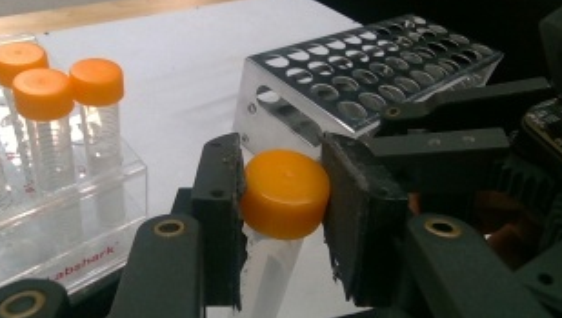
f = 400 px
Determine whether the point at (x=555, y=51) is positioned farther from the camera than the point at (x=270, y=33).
no
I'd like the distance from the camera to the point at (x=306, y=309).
around 227 millimeters
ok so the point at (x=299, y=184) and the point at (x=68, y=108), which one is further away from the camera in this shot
the point at (x=68, y=108)
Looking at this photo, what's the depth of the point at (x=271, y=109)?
around 294 millimeters
